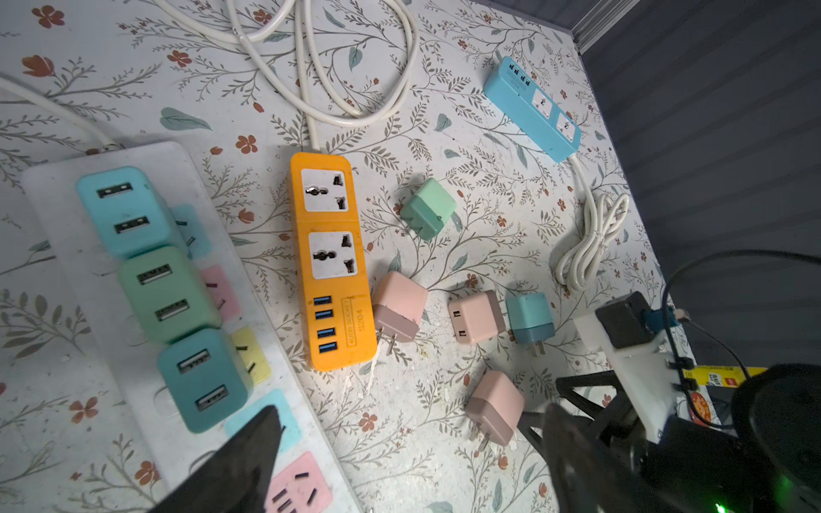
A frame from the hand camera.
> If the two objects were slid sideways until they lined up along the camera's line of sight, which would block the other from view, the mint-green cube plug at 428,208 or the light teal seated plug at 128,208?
the light teal seated plug
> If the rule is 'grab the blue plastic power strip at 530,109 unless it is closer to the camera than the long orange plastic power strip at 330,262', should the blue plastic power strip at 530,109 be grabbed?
yes
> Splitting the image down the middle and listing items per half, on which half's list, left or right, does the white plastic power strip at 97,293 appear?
left
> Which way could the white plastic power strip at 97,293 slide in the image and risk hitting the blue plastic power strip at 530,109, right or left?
right
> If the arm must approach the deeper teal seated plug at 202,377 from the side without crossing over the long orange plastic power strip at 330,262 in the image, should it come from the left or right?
left
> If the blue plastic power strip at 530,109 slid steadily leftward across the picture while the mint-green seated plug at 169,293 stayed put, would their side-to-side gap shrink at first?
yes
